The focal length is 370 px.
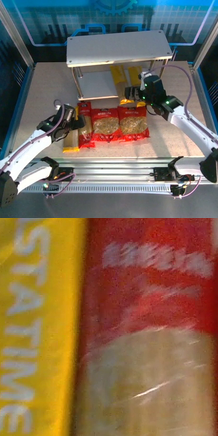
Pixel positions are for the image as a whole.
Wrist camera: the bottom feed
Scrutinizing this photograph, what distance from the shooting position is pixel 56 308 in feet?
0.587

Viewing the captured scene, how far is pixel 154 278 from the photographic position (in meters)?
0.188

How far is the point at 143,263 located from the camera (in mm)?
188

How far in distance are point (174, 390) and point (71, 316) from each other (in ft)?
0.203

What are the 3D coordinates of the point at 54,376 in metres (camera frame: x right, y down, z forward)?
(-0.026, 0.023, 0.172)

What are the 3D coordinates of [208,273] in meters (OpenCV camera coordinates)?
(0.052, -0.028, 0.201)

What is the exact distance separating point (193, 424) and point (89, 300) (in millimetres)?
81

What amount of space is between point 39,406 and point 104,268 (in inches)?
2.95

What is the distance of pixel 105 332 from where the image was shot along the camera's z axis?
18.3cm

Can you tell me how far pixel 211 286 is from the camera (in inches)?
7.95

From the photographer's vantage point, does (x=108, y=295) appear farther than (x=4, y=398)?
Yes

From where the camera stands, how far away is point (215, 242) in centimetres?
24.4

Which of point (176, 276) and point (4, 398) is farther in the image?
point (176, 276)

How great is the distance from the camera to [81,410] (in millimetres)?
179

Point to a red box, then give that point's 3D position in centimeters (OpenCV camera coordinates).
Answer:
(144, 402), at (1.7, 3.6, 17.6)

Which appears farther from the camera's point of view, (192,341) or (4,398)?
(192,341)

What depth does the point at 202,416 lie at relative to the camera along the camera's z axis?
184 mm

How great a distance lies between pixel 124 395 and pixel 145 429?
0.75 inches
